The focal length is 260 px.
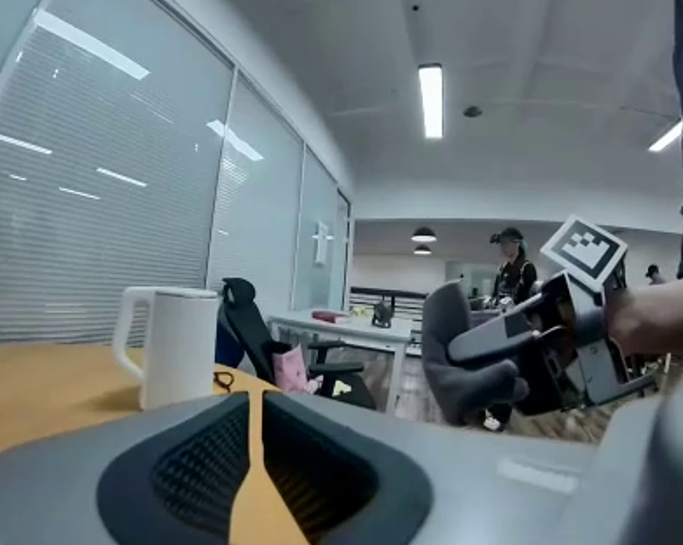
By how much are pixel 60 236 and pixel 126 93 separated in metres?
0.658

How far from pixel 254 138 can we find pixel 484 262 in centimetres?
481.1

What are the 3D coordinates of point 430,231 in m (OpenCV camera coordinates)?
(1.676, -0.751, 5.006)

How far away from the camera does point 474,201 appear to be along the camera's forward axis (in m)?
4.278

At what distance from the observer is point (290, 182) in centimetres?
222.6

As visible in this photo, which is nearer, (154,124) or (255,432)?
(255,432)

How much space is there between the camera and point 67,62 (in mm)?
434

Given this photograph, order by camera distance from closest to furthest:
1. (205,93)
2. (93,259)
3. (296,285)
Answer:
1. (93,259)
2. (205,93)
3. (296,285)

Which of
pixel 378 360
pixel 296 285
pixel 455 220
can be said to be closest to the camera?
pixel 296 285

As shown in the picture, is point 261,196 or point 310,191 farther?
point 310,191

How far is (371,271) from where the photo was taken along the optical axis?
5.448 meters

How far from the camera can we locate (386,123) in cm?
381.1

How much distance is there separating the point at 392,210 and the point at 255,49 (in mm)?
3418

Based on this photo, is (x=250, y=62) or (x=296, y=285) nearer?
(x=250, y=62)

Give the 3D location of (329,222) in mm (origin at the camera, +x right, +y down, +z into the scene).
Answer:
(-142, -626, 3312)

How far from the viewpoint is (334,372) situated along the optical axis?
114.4cm

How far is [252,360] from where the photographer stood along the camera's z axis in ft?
3.960

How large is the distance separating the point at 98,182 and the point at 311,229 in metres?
2.165

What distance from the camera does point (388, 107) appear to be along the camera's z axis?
11.148 feet

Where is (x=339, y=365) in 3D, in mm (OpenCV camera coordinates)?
(3, 425, 1186)

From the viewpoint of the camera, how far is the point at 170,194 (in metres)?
1.004

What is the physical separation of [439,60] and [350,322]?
10.146 ft

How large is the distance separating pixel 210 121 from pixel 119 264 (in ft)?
3.100
